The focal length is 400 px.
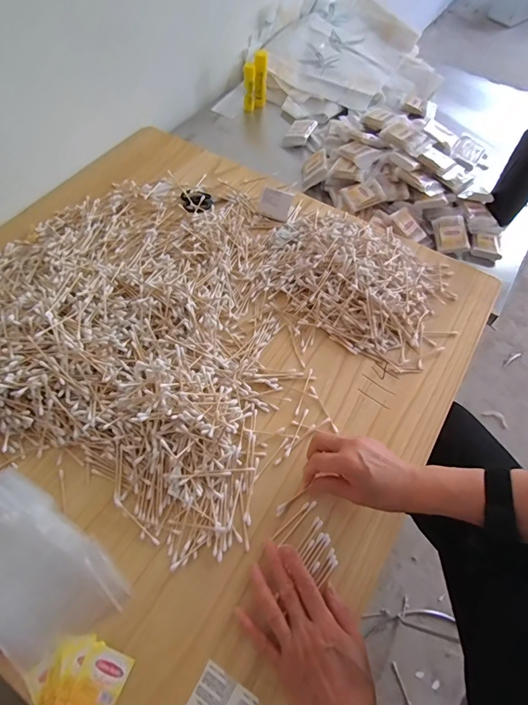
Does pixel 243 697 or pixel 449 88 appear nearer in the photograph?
pixel 243 697

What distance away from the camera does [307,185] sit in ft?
2.61

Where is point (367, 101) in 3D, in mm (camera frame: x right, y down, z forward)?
(238, -578, 905)

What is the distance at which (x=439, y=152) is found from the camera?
728mm

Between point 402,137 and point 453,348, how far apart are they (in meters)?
0.44

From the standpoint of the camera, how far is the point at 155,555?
438 millimetres

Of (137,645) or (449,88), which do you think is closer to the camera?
(137,645)

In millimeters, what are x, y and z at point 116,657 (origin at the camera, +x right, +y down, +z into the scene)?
(-145, 298, 395)

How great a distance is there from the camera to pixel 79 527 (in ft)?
1.45

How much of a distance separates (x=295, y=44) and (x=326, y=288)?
77.1 cm

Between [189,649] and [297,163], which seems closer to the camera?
[189,649]

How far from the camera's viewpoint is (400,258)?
619mm

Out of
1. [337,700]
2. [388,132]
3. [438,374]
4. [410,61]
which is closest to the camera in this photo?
[337,700]

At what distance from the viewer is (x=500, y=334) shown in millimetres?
1138

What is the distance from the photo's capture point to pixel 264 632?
0.40 m

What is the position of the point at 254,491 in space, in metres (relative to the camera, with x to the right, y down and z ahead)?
(-0.011, 0.165, 0.474)

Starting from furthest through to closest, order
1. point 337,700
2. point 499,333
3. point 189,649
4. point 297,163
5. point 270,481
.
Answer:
1. point 499,333
2. point 297,163
3. point 270,481
4. point 189,649
5. point 337,700

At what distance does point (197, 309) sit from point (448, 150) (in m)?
0.58

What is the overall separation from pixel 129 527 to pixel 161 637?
111mm

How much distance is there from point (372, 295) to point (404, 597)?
67.1 centimetres

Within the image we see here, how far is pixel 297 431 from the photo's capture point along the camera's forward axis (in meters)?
0.51

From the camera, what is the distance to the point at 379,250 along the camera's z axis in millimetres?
607

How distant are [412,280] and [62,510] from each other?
0.56 meters
